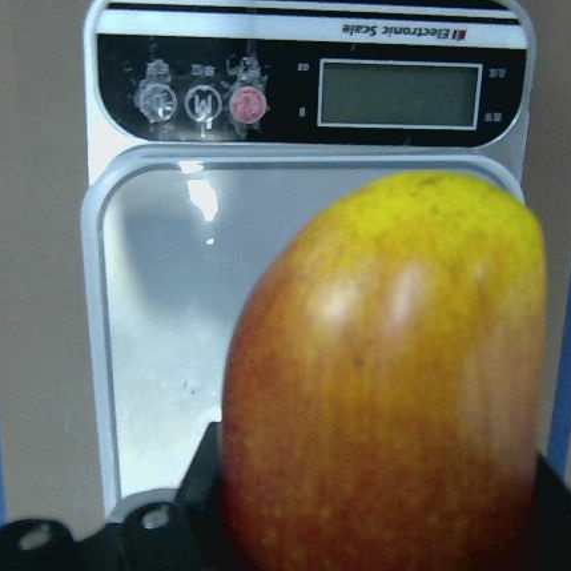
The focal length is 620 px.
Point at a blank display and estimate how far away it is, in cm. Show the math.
Position in the image: (402, 96)
Endpoints: (318, 92), (478, 98)
Size in pixels = √((478 − 318)² + (98 − 92)²) = 160 px
Real size ≈ 5.9 cm
Depth = focal length × real size ÷ size in pixels = 620 × 5.9 ÷ 160 = 22.9 cm
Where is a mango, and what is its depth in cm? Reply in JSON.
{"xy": [391, 372], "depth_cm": 10.3}
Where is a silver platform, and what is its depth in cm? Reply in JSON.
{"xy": [151, 332], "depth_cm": 24.4}
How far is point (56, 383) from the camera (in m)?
0.251
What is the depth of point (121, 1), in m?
0.209
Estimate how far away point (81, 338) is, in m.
0.246
